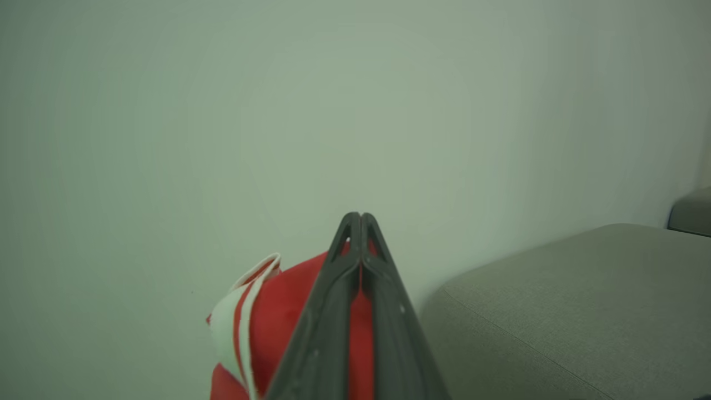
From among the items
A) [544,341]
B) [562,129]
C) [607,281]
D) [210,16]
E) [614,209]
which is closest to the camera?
[210,16]

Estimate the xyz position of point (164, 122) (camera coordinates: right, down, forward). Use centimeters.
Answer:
(-29.4, -13.7, 40.1)

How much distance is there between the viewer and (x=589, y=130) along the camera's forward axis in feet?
2.831

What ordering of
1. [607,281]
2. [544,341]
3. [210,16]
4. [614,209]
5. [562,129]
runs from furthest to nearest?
[614,209]
[562,129]
[607,281]
[544,341]
[210,16]

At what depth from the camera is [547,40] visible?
27.65 inches

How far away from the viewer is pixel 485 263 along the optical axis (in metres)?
0.799

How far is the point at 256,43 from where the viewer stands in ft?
1.416

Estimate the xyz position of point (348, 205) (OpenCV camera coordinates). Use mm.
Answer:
(-18, -14, 569)

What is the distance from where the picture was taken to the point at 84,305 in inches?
15.89

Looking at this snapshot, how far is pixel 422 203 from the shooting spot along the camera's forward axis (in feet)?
2.138

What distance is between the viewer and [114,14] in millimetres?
346

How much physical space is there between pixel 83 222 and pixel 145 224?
0.261 feet

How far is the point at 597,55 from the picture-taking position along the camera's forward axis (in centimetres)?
80.3

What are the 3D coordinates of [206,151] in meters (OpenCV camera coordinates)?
(-0.245, -0.100, 0.436)

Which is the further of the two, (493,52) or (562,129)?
(562,129)

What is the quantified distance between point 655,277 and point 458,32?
724 millimetres

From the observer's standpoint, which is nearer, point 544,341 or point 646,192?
point 544,341

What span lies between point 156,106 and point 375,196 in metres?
0.415

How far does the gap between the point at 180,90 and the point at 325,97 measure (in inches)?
9.24

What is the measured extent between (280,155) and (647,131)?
1.476m

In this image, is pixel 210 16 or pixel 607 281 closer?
pixel 210 16

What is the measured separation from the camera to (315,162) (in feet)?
1.704

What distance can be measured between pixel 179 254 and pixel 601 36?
127.4 centimetres
